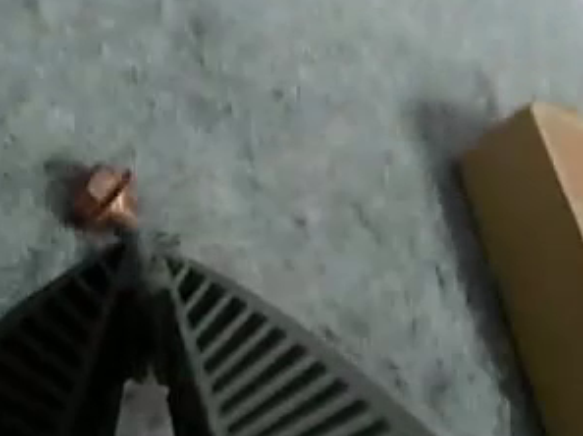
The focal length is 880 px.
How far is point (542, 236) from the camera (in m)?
0.310
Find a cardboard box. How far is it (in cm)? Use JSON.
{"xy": [546, 193], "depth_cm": 31.2}
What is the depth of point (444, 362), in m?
0.276
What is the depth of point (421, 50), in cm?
38.0
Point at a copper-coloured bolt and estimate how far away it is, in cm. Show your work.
Pixel: (106, 203)
Edges: (104, 165), (104, 228)
Apparent size = 228 − 165 = 63 px
Physical size ≈ 1.6 cm
Distance from the camera = focal length × physical size ÷ apparent size = 880 × 1.6 ÷ 63 = 22.3 cm
